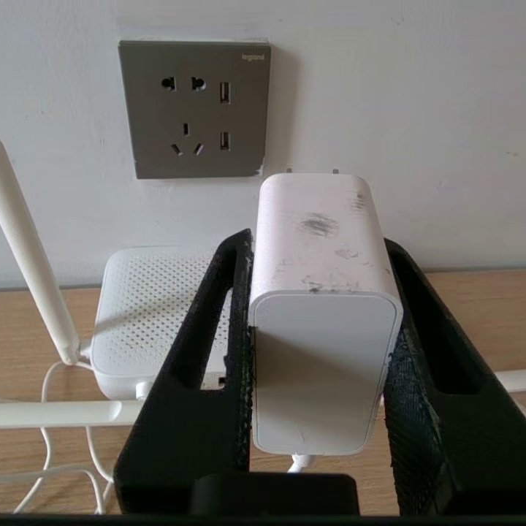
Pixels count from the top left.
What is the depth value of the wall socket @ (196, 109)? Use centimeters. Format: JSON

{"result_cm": 28.7}

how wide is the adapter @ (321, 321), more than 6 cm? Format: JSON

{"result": false}

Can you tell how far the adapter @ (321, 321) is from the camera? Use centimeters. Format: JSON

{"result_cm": 9.3}

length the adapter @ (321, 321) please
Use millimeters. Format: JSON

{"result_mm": 73}

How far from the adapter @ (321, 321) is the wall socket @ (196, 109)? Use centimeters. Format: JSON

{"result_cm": 22.8}

